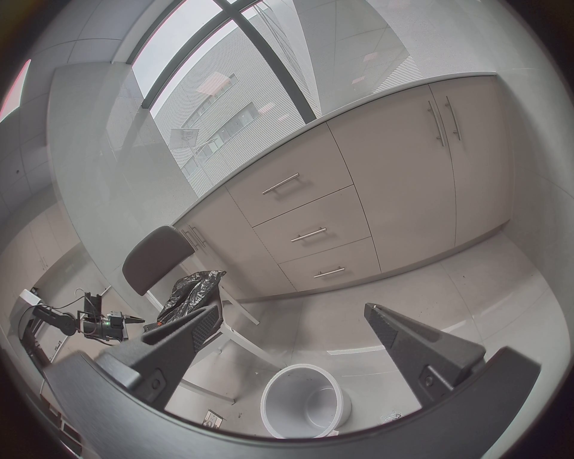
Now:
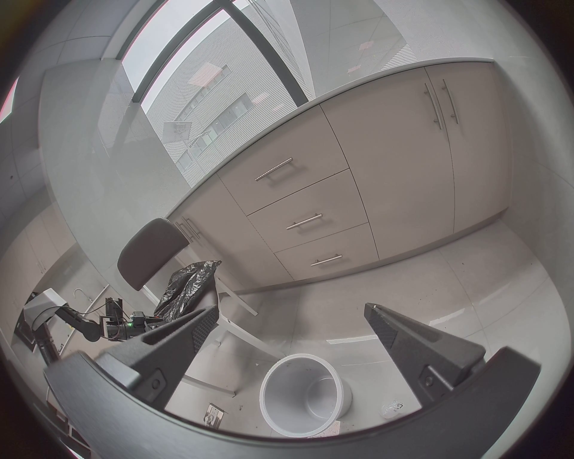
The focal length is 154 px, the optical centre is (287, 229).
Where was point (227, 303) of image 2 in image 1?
[229, 310]
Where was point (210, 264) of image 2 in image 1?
[215, 274]
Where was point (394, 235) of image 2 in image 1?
[396, 249]
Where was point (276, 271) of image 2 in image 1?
[279, 281]
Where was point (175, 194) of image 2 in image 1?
[181, 201]
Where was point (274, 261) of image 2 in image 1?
[277, 272]
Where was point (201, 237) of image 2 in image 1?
[206, 246]
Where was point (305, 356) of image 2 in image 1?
[306, 366]
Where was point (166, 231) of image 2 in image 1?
[172, 239]
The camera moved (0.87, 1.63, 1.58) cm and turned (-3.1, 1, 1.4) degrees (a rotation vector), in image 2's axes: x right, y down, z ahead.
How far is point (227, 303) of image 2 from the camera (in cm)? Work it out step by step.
Same point in image 1: (229, 310)
Lens distortion: too large to triangulate
Depth ≈ 114.4 cm
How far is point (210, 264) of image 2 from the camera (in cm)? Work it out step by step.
Same point in image 1: (215, 274)
Lens distortion: too large to triangulate
Depth ≈ 56.4 cm
